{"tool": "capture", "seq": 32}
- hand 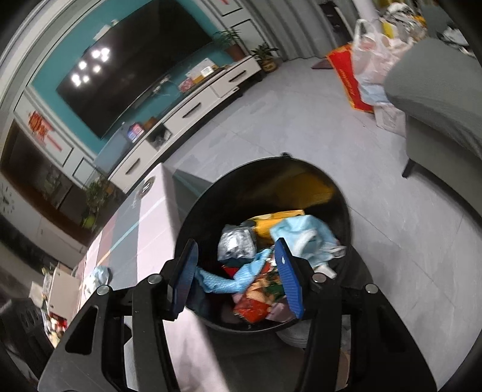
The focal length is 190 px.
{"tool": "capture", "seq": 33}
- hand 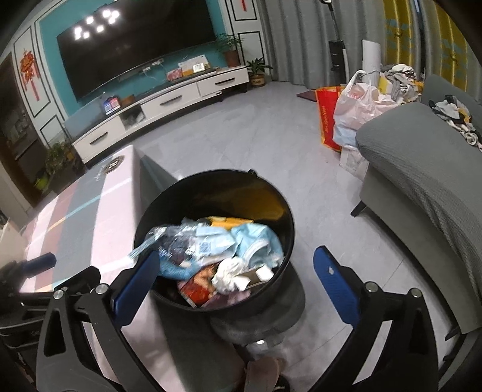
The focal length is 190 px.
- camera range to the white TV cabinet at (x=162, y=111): 160.3 cm
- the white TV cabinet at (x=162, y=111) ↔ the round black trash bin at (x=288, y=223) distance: 182.9 cm
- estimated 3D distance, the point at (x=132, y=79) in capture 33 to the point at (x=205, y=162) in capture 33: 140.2 cm
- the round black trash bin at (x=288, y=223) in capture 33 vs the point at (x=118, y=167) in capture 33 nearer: the round black trash bin at (x=288, y=223) in capture 33
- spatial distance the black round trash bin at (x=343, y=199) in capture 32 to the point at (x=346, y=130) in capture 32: 79.8 cm
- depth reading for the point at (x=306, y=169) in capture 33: 88.9 cm
